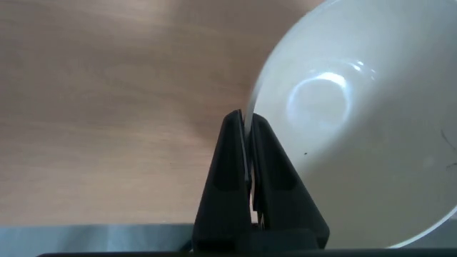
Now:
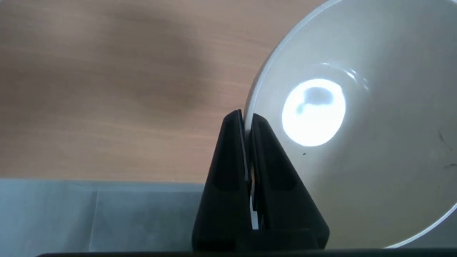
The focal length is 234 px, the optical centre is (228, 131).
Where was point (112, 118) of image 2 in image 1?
[59, 113]
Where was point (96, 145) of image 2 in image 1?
[34, 162]
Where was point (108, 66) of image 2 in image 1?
[45, 13]
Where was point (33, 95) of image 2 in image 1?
out of view
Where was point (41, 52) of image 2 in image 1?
out of view
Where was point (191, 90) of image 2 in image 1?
[200, 56]
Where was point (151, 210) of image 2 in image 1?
hidden
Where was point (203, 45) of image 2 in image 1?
out of view
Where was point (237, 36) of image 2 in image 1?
out of view
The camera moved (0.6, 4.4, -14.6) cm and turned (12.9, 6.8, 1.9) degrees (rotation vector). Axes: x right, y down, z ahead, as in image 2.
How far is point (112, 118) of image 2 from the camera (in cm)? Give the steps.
In image 1: (59, 113)
Lens distortion: small
With the camera's turn undone = (59, 113) rotated by (-12.9, -6.8, -1.9) degrees = (11, 174)
Shift in x = 11 - 112 = -101 px
Pixels from centre = 11 - 228 = -217 px
Depth = (focal length * move right - pixels from centre * move ahead) / shift = (234 * 0.6 - (-217) * (-14.6)) / (-101) = (140.4 - 3168.2) / (-101) = -3027.8 / (-101) = 30.0 cm
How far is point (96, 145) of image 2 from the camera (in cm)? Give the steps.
In image 1: (34, 162)
Lens distortion: small
With the camera's turn undone = (34, 162) rotated by (-12.9, -6.8, -1.9) degrees = (-32, 234)
Shift in x = -32 - 96 = -128 px
Pixels from centre = -32 - 228 = -260 px
Depth = (focal length * move right - pixels from centre * move ahead) / shift = (234 * 0.6 - (-260) * (-14.6)) / (-128) = (140.4 - 3796) / (-128) = -3655.6 / (-128) = 28.6 cm
